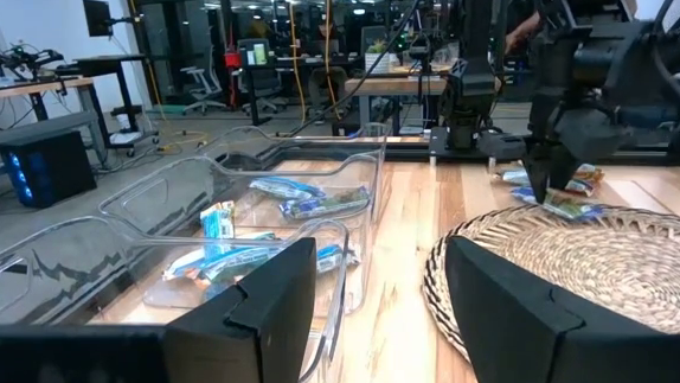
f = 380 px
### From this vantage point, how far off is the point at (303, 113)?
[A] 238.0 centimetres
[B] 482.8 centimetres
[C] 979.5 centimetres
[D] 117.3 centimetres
[B]

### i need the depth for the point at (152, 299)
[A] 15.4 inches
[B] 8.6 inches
[A]

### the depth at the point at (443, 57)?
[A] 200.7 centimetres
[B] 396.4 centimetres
[A]

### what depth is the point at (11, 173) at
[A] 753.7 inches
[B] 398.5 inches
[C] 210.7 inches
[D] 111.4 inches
[D]

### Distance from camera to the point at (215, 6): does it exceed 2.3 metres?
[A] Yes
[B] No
[A]

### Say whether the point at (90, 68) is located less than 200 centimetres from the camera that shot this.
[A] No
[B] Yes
[A]

